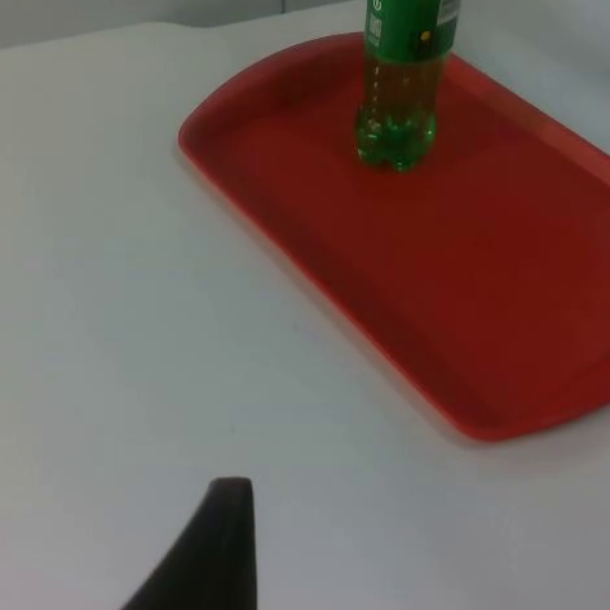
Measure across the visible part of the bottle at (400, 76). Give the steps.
True span ≈ 5.3 cm
Endpoints: (364, 73), (440, 81)
Span in pixels = √((440 - 364)² + (81 - 73)²) = 76 px
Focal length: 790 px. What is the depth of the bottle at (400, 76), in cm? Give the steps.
Depth = focal length × true span / span in pixels = 790 × 5.3 / 76 = 55.1 cm
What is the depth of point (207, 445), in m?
0.449
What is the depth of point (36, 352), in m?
0.491
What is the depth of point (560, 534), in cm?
41.7
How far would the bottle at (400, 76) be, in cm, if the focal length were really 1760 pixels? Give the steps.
Depth = focal length × true span / span in pixels = 1760 × 5.3 / 76 = 122.7 cm
